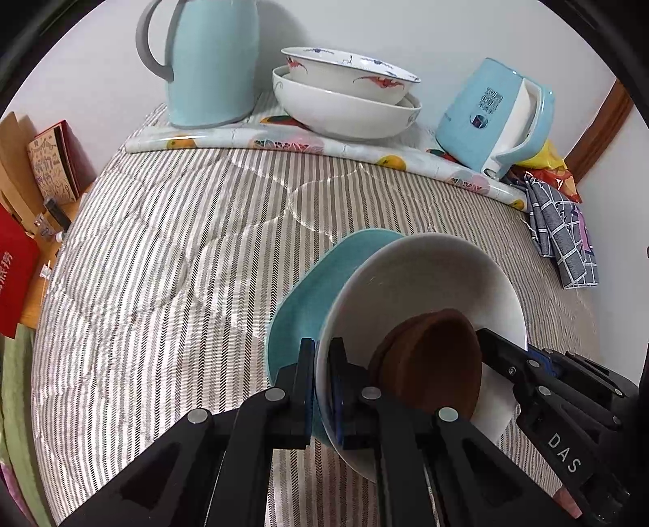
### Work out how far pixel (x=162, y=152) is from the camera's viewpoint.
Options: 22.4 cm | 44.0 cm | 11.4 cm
22.4 cm

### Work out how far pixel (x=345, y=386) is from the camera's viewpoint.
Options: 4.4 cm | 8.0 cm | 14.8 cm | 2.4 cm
8.0 cm

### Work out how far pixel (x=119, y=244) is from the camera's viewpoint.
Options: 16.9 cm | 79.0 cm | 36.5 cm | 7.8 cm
16.9 cm

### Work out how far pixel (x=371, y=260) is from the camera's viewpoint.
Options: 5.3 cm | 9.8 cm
9.8 cm

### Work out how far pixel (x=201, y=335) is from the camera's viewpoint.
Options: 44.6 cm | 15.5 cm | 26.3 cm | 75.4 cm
15.5 cm

